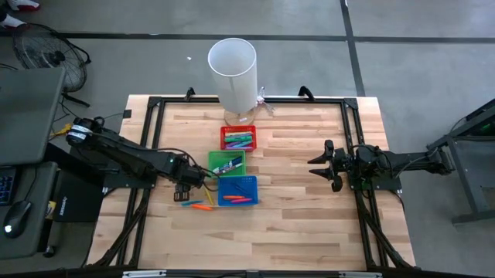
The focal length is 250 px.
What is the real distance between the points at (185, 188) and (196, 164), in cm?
10.4
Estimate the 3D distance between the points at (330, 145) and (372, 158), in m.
0.16
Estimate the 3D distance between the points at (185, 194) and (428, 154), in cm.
86.5
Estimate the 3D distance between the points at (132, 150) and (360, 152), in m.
0.70
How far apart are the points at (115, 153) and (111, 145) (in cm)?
14.6
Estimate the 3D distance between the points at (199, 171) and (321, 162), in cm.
44.8
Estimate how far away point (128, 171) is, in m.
0.88
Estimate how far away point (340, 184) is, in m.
0.82
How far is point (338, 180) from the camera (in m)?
0.82
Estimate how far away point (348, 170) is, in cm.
86.6
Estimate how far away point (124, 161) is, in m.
0.84
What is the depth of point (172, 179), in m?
0.77
